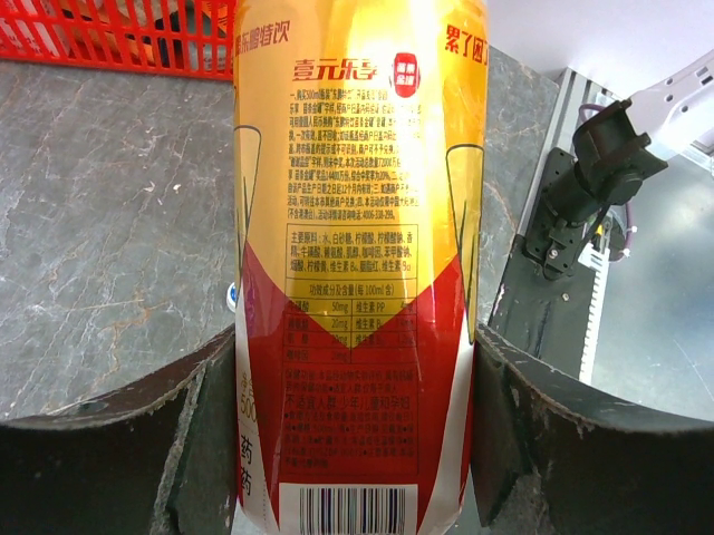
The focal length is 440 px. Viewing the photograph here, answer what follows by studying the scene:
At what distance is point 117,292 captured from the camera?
1.238 feet

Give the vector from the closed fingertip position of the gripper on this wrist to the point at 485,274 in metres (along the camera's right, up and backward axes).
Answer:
(0.141, 0.013, -0.347)

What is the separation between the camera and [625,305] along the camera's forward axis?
53.2cm

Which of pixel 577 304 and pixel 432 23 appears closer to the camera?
pixel 432 23

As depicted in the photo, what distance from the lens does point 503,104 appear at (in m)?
0.640

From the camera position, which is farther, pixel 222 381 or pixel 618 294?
pixel 618 294

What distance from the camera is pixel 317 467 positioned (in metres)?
0.097

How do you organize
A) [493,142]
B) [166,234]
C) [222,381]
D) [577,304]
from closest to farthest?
[222,381] → [166,234] → [577,304] → [493,142]

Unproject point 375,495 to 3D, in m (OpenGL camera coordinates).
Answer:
(0.003, -0.051, -0.098)

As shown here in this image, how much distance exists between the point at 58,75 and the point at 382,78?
1.678ft

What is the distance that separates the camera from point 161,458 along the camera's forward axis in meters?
0.049

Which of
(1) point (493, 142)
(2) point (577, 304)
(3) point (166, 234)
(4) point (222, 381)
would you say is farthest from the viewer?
(1) point (493, 142)

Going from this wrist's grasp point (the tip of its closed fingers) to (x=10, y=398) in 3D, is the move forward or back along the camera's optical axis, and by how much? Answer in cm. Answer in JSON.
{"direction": "forward", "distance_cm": 17.4}

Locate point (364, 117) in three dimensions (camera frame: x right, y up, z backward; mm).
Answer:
(0, 32, -92)

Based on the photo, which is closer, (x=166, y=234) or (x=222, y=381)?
(x=222, y=381)

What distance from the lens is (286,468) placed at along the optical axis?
9.8cm

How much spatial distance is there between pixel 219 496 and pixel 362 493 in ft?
0.125

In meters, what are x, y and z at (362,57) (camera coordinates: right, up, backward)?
(0.000, 0.044, -0.091)

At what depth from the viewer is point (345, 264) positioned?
95 mm

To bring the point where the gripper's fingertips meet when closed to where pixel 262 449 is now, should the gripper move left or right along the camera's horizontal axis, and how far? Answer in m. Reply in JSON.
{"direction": "left", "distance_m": 0.021}

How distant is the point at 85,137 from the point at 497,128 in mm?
502

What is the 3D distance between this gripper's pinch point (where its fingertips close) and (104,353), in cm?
29.8

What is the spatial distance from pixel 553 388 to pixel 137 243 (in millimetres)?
403

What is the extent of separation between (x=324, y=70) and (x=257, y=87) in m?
0.017

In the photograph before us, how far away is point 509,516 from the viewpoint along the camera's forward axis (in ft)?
0.235

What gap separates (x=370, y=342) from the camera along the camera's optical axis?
3.80 inches
